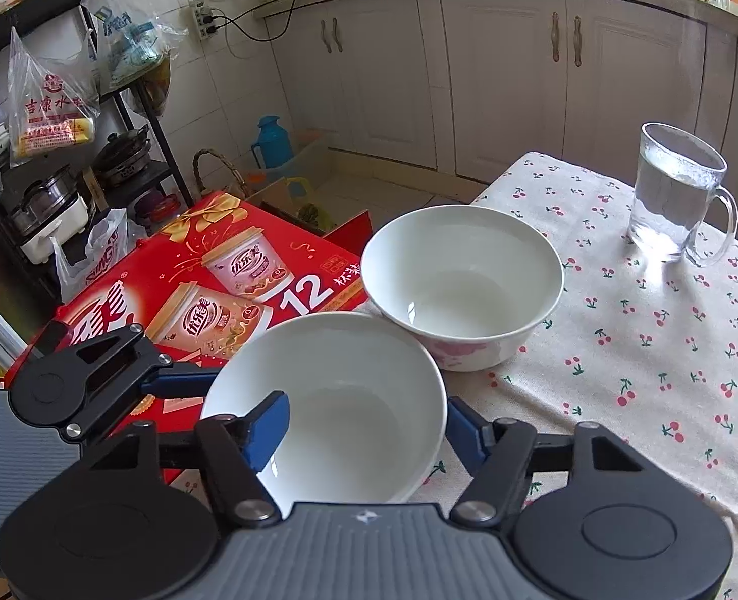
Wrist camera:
(1) Does the gap between the lens and the point at <256, 186> exceed 67 centimetres? Yes or no?
Solution: yes
(2) Does the gap between the lens and the point at <278, 307> exceed 70 centimetres? Yes or no?
Solution: no
(3) Does the gap between the lens and the point at <597, 261> exceed 60 centimetres? Yes or no?
Solution: no
